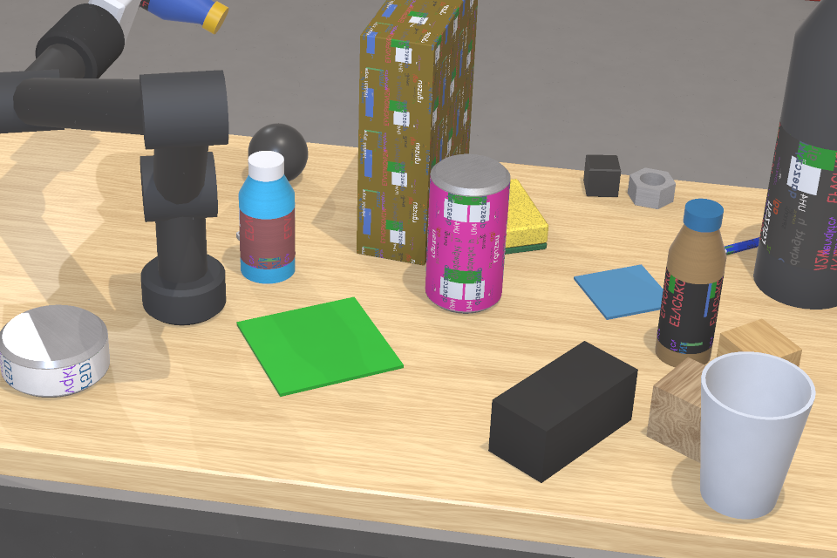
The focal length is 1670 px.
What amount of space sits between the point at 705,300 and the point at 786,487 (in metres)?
0.168

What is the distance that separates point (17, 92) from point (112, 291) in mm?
186

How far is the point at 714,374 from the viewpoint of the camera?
3.929 feet

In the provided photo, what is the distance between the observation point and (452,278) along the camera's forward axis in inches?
54.69

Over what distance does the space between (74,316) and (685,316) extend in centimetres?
48.6

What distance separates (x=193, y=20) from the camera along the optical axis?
1.633m

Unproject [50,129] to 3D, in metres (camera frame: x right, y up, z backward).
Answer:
(-0.319, 0.130, -1.445)

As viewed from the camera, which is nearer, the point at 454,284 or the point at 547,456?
the point at 547,456

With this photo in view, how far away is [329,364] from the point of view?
1338 mm

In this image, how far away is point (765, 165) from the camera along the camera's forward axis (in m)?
3.407

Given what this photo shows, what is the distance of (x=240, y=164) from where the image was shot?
5.289 ft

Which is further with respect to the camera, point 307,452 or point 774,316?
point 774,316

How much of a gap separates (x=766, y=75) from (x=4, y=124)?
2.615m

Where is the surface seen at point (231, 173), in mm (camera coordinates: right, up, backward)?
(-179, 101, -1597)

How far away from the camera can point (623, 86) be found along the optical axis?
3.685m

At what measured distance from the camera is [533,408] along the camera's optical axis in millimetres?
1225

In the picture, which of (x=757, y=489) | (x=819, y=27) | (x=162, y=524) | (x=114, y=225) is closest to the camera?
(x=162, y=524)
